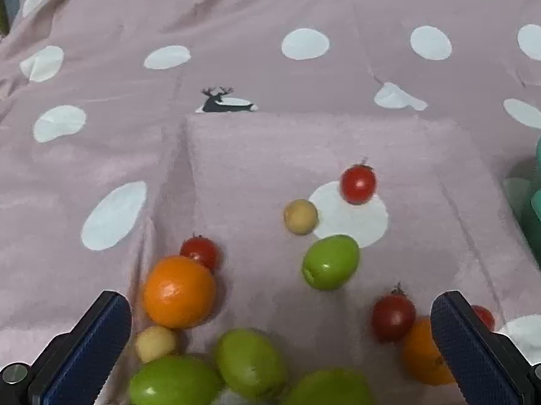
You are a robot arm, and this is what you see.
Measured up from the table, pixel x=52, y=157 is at 0cm.
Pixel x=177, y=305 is 3cm above the table.
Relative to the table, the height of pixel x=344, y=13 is 5cm.
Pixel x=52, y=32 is 5cm above the table.
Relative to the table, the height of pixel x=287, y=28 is 2cm.
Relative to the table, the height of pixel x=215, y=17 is 3cm.
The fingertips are 11cm off the table.
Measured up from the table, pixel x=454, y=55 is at 2cm.
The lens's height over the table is 23cm.
